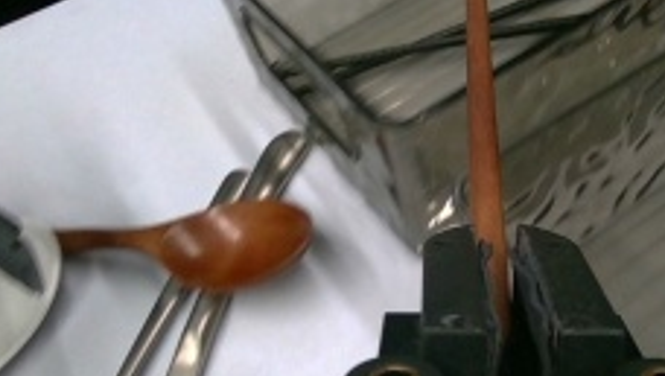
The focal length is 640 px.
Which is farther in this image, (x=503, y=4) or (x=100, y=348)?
(x=503, y=4)

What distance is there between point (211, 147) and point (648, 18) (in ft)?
0.652

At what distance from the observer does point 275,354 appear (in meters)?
0.235

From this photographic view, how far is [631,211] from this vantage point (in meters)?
0.232

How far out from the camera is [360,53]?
0.322 meters

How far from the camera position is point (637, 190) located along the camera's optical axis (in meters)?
0.228

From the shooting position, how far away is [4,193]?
1.072 feet

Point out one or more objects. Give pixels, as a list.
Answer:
- brown chopstick (482, 100)

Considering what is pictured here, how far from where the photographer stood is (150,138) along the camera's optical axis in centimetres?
32.7

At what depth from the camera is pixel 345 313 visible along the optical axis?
0.237 metres

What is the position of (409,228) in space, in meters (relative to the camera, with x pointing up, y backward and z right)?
(-0.015, -0.231, 0.029)

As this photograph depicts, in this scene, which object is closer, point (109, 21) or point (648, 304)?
point (648, 304)

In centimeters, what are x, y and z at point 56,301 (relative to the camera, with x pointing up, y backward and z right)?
(-4.7, -27.5, -11.1)

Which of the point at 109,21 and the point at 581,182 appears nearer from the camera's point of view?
the point at 581,182

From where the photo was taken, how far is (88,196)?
312mm

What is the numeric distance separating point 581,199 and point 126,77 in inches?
10.02

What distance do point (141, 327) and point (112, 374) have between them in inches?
0.77

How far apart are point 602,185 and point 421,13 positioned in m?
0.164
